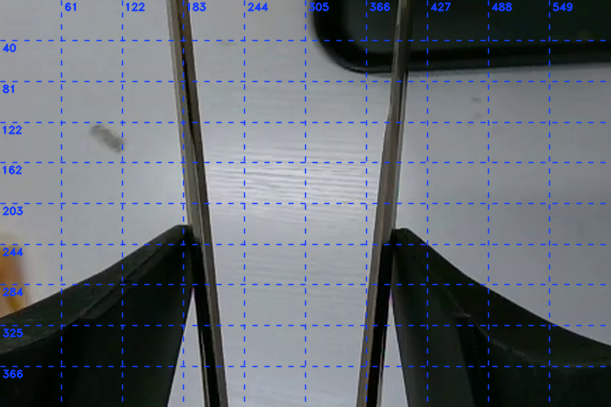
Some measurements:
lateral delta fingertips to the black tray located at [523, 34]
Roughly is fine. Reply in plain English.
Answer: Probably 126 millimetres right.
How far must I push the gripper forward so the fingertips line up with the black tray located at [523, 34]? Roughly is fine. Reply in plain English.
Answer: Looks like 181 millimetres.
